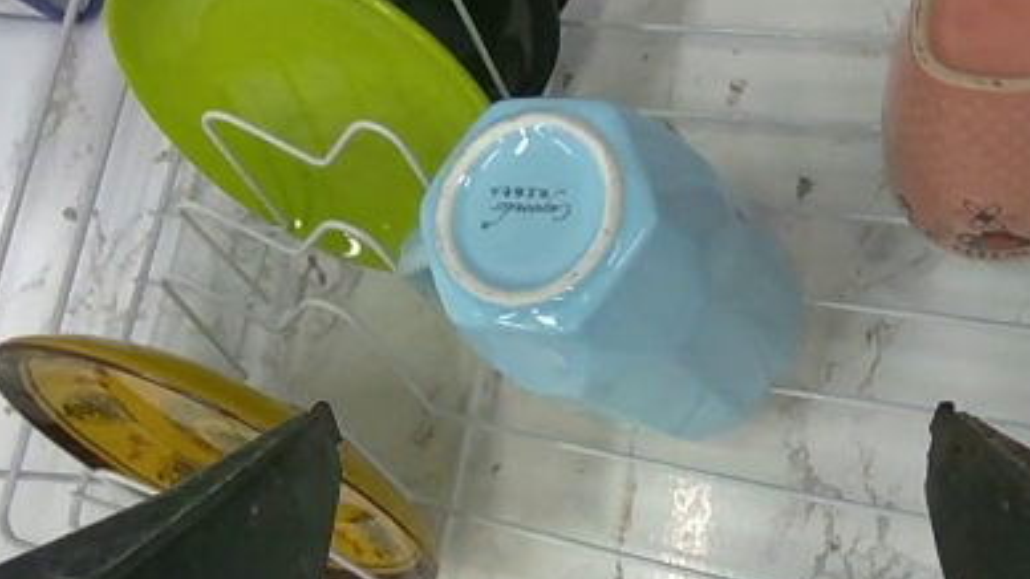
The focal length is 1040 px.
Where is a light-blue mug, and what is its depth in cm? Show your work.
Position in the image: (585, 250)
Endpoints: (512, 380), (710, 165)
Apparent size = √((710 - 512)² + (380 - 165)²) = 292 px
True size ≈ 7.1 cm
Depth = focal length · true size / apparent size = 1040 · 7.1 / 292 = 25.3 cm
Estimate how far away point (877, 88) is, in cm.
35.7
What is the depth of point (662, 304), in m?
0.234
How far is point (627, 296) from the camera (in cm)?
22.9
